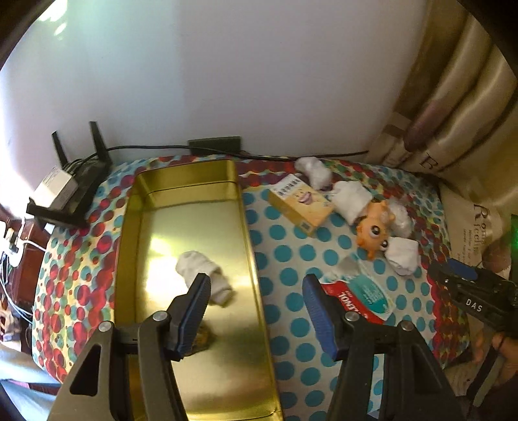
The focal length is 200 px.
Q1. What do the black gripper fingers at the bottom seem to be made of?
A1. Probably black plastic.

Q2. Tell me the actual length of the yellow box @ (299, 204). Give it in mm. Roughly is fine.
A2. 91

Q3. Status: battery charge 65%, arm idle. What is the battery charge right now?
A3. 65%.

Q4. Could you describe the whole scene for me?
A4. A table with a colourful dotted covering holds a large yellowish tray on the left, with a crumpled pale item and something round and brownish in it. To the right are several crumpled pale items, a small box, an orange toy and a packet, with black gripper parts reaching in from the bottom and right. A plain pale wall is behind the table, with brownish fabric hanging at the right.

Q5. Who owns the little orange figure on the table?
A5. I can't tell from a photo who it belongs to.

